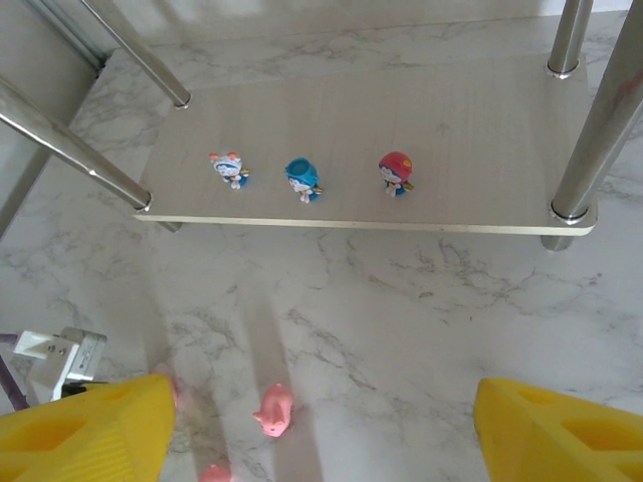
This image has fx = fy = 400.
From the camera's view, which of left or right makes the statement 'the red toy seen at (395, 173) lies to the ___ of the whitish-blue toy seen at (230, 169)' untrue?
Left.
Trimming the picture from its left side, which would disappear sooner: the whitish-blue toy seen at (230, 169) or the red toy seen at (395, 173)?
The whitish-blue toy.
